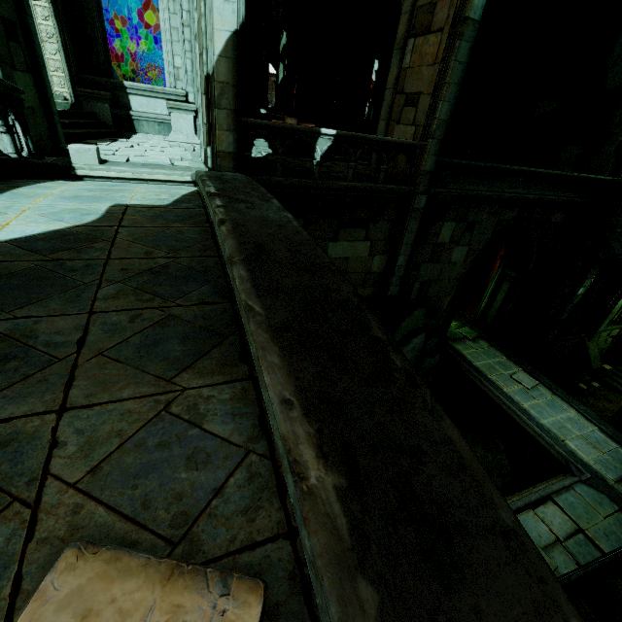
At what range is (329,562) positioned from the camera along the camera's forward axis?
0.97m

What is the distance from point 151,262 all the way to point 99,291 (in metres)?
0.53

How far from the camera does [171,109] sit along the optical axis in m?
10.7

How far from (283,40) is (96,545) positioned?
23.8m

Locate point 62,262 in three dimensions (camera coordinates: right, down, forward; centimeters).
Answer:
(-198, -38, 247)

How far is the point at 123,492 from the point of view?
1265 millimetres

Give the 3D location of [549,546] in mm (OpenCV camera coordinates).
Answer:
(5961, 5888, 7770)

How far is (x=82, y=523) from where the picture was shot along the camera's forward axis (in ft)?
3.83

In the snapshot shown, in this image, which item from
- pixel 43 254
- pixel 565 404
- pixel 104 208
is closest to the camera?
pixel 43 254

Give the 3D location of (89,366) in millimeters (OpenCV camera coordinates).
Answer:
(-1207, 305, 1698)

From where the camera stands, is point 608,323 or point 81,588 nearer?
point 81,588

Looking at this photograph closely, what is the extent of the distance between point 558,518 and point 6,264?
1226 cm

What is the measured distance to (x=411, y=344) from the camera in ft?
36.6

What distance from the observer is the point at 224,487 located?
4.41 feet

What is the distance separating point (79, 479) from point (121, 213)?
3169 millimetres

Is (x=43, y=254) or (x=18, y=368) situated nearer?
(x=18, y=368)

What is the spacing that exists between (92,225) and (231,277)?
6.40 ft

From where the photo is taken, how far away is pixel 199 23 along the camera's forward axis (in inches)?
278

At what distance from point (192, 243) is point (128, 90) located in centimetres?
1098

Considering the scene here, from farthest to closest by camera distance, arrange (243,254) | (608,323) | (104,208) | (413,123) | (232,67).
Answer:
(608,323)
(413,123)
(232,67)
(104,208)
(243,254)

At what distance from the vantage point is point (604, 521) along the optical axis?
8391 millimetres

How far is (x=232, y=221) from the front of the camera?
2.85 m

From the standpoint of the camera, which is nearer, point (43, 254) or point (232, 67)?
point (43, 254)
